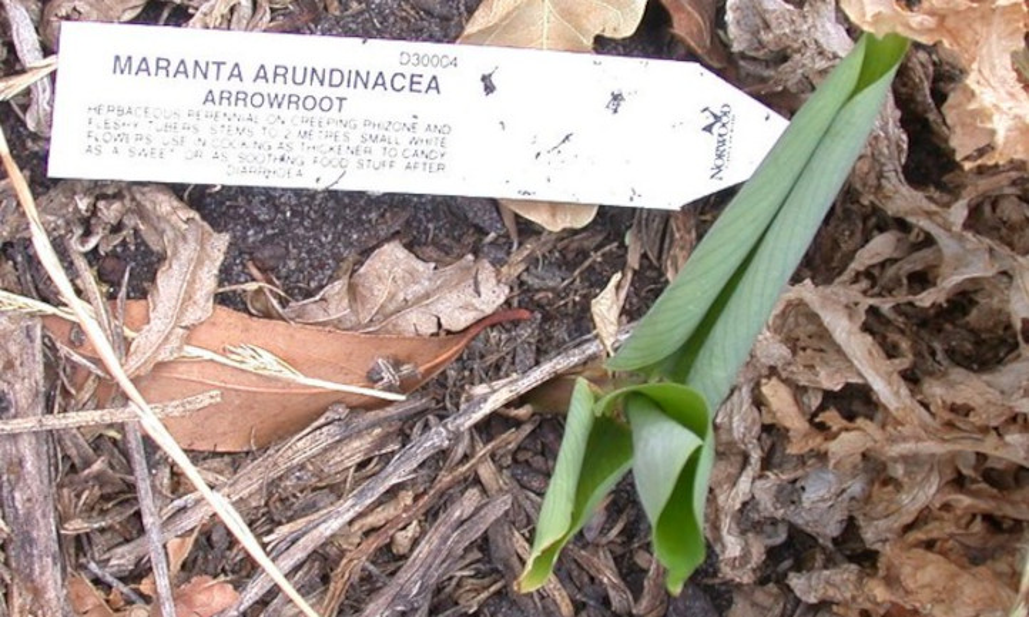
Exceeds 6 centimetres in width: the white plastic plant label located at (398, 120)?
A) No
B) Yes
A) No
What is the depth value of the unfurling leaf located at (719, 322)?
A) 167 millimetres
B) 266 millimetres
B) 266 millimetres
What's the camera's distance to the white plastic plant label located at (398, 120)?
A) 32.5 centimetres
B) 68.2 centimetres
A) 32.5 centimetres
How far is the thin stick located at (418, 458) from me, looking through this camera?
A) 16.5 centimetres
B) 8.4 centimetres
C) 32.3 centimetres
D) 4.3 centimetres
C) 32.3 centimetres
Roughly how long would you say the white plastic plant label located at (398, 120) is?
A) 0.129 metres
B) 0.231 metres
A) 0.129 metres
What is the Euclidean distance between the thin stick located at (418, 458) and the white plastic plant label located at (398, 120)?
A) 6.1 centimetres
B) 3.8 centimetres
A) 6.1 centimetres
